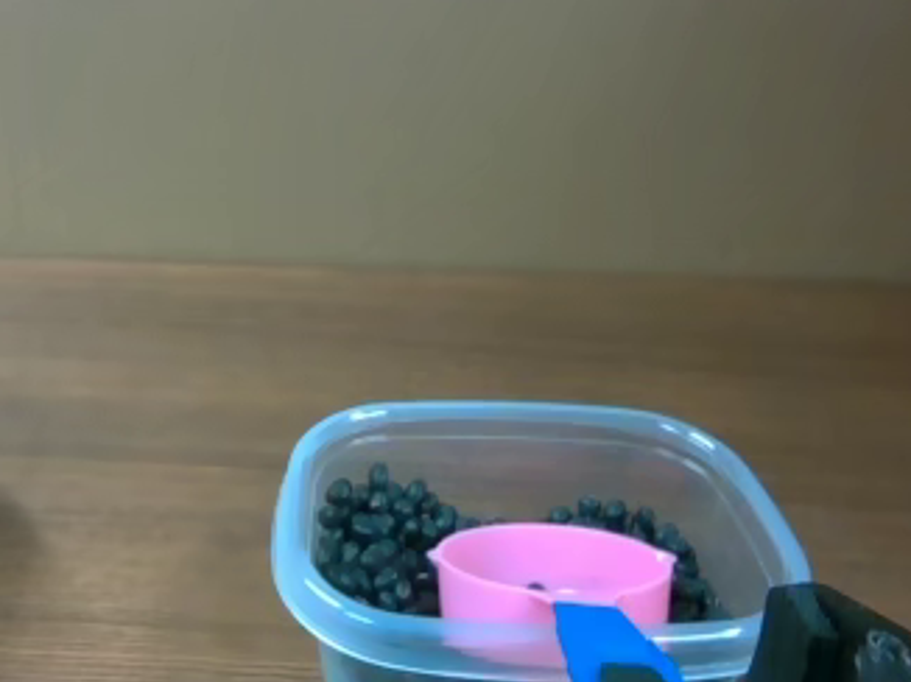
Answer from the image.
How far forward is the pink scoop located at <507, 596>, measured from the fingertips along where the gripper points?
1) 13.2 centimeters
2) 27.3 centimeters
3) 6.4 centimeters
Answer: 1)
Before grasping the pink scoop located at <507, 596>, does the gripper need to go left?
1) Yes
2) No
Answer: 2)
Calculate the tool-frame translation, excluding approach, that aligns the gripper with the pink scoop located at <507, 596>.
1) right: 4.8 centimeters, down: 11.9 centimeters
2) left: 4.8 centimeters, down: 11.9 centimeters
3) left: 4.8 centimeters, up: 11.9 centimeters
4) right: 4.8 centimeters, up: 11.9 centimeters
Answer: 1)
